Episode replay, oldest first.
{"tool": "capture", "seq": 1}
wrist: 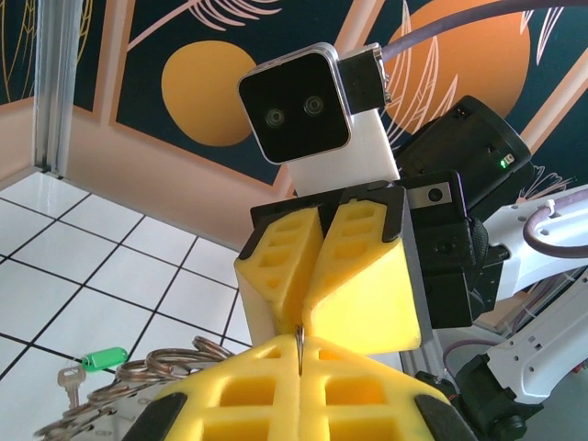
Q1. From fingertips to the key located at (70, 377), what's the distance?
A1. 39.9 centimeters

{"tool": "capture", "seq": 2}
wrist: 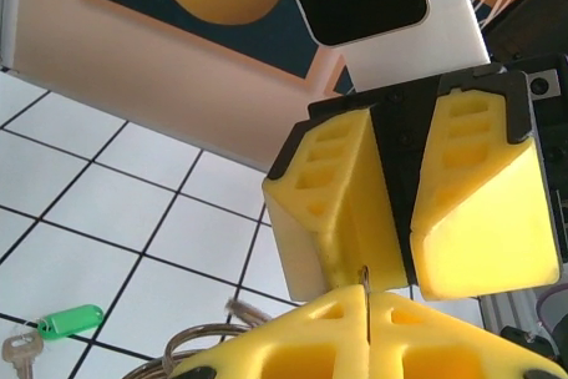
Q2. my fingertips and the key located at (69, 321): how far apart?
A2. 40.5 centimeters

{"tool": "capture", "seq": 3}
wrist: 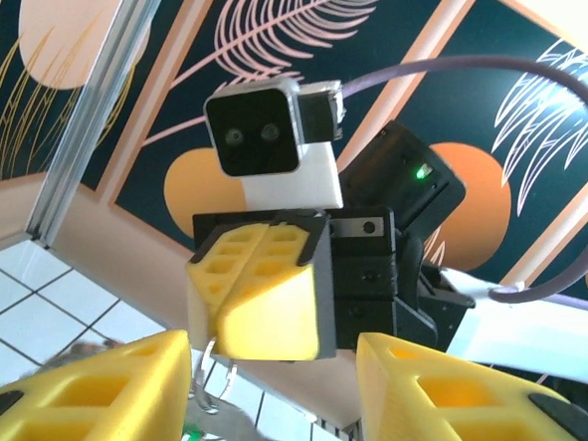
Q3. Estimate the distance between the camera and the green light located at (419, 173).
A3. 24.6 centimeters

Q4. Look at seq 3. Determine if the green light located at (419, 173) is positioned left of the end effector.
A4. nope

